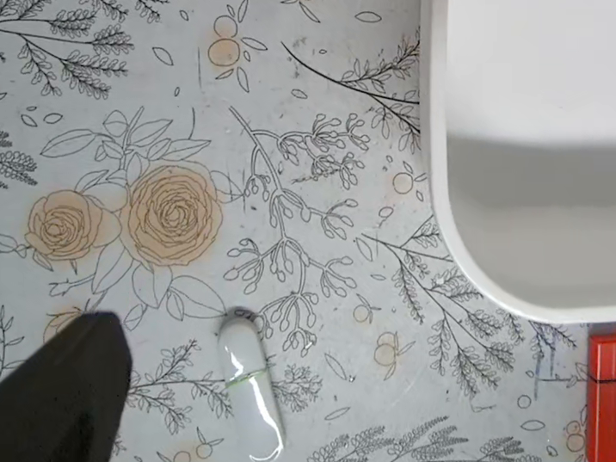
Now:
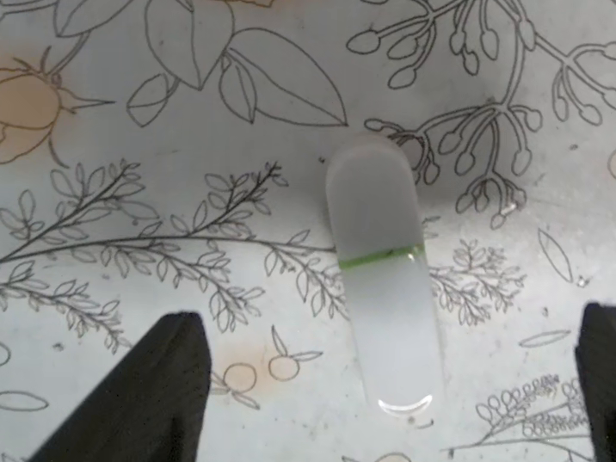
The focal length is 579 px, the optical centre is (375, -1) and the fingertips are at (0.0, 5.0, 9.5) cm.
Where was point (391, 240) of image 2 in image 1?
[251, 368]
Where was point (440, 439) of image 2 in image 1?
out of view
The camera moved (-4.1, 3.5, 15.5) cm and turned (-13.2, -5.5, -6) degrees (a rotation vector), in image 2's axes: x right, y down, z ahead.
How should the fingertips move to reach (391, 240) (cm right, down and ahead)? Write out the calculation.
In image 1: (251, 368)
Lens distortion: small
Corrected for the turn = (251, 368) rotated by (13.2, 5.5, 6) degrees = (291, 188)
Parallax in x = 291 - 391 = -100 px
Pixels from centre = 291 - 375 = -84 px
Depth = (focal length * move right - pixels from centre * move ahead) / parallax = (579 * (-4.1) - (-84) * 15.5) / (-100) = (-2373.9 - (-1302)) / (-100) = -1071.9 / (-100) = 10.7 cm
Right of the camera: about 0.3 cm
Down from the camera: about 4.2 cm
From the fingertips = (right, down, depth) - fingertips = (0.3, 4.2, 10.7) - (0.0, 5.0, 9.5) = (0.3, -0.8, 1.2) cm
Between the fingers? maybe
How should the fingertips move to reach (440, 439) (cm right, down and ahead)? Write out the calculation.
In image 1: out of view, so can't triangulate
Depth by eye: about 12.7 cm
Right of the camera: about 1.4 cm
Down from the camera: about 9.0 cm
From the fingertips = (right, down, depth) - fingertips = (1.4, 9.0, 12.7) - (0.0, 5.0, 9.5) = (1.4, 4.0, 3.2) cm
Between the fingers? no
